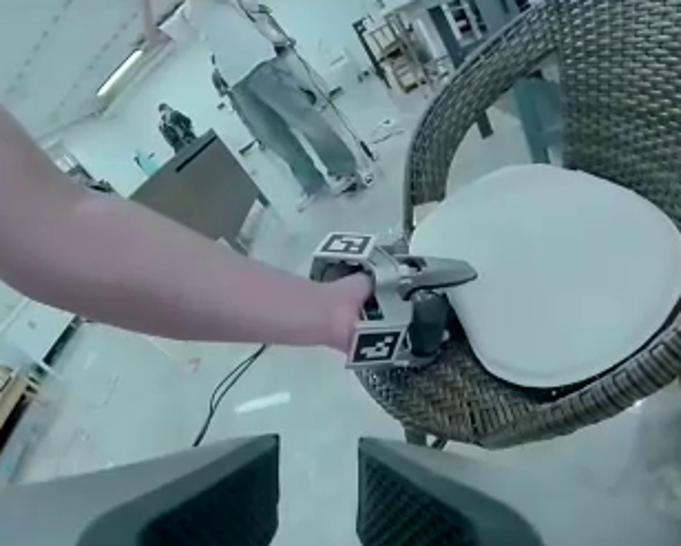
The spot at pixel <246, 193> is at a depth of 2489 mm.
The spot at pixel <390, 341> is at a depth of 333 mm.
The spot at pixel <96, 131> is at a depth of 4953 mm.
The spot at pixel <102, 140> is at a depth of 5055 mm.
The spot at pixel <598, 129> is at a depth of 366 mm.
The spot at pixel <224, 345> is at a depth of 1490 mm.
